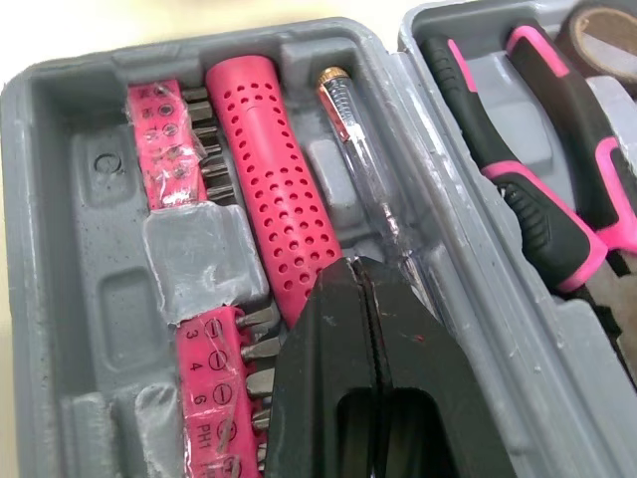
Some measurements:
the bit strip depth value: 116 mm
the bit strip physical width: 17 mm
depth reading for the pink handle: 112 mm
